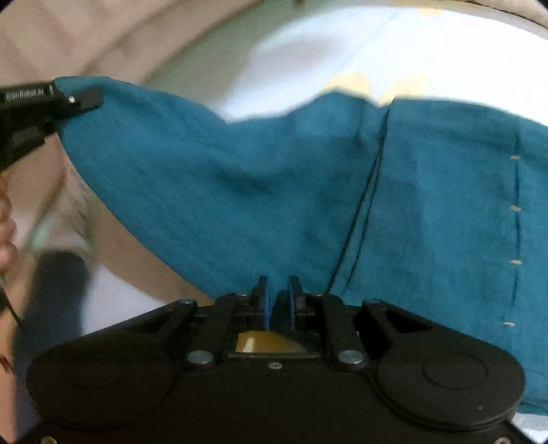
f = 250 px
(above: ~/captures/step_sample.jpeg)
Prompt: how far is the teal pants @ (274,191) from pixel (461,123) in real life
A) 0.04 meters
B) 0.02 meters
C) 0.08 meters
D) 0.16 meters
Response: D

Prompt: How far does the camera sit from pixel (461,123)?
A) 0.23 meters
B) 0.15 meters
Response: B

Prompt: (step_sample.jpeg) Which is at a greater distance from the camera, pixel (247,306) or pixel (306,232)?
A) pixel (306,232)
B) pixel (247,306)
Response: A

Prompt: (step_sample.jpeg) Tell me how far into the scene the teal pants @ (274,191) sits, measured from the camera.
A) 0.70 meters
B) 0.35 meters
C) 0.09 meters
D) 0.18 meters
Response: D

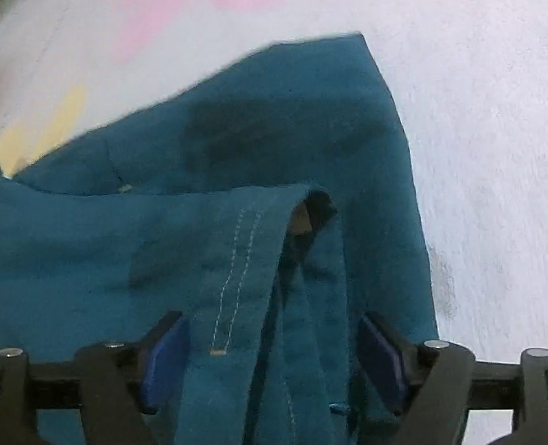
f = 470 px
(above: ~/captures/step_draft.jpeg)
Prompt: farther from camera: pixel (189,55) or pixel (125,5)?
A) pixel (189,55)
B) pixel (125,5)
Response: B

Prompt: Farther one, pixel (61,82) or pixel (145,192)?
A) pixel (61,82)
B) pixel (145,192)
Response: A

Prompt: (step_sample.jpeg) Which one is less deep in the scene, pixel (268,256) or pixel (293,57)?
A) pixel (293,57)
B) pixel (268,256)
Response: B

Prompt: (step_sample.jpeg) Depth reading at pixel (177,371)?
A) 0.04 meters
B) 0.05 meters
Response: B

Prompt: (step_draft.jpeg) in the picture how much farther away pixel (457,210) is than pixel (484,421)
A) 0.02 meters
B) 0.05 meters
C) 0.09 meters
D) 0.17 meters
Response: B

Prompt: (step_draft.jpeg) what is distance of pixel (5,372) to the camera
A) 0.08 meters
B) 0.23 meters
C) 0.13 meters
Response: A

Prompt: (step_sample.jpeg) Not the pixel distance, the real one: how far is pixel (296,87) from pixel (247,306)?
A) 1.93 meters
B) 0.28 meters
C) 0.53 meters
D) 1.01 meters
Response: B

